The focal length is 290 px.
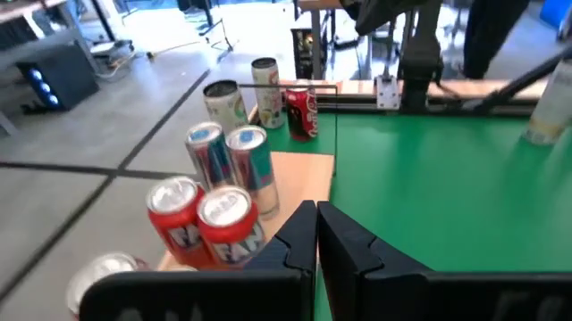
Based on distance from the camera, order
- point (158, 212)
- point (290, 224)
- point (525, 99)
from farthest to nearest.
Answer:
point (525, 99) > point (158, 212) > point (290, 224)

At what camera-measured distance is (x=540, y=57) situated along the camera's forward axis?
2621 millimetres

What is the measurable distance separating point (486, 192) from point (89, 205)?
1863 mm

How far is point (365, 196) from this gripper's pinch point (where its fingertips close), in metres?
0.430

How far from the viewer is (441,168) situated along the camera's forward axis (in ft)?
1.807

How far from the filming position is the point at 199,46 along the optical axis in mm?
3627

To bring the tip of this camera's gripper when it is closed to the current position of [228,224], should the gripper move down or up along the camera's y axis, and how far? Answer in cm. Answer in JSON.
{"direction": "down", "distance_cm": 4.0}

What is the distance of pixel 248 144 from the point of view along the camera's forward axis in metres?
0.357

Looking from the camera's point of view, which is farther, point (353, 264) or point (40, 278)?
point (40, 278)

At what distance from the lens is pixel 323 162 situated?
1.724ft

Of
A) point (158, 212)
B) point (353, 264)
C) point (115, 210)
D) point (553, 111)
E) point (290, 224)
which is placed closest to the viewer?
point (353, 264)

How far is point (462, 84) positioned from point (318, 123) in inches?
16.43

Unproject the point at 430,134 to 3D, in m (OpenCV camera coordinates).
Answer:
(0.314, -0.064, 0.639)

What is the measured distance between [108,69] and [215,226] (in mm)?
3683

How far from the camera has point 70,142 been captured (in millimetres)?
2178

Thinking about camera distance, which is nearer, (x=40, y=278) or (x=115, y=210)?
(x=40, y=278)

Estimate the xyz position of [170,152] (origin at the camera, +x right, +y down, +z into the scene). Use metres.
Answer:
(-0.800, -0.074, 1.944)

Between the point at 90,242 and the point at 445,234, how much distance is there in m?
1.589

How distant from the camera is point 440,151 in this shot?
590 millimetres

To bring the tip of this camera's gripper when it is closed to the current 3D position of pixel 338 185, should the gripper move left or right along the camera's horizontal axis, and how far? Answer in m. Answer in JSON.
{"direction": "right", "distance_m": 0.083}

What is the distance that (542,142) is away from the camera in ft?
1.866

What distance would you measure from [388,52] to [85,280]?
3.025m

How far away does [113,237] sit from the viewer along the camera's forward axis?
143.0cm

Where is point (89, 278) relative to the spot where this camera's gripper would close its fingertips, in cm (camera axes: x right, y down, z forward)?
(-17.6, 7.8, 12.9)

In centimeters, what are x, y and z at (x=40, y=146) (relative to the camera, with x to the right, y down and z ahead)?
(-188.0, -12.4, 216.2)

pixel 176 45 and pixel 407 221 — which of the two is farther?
pixel 176 45

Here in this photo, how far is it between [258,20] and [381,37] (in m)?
1.868
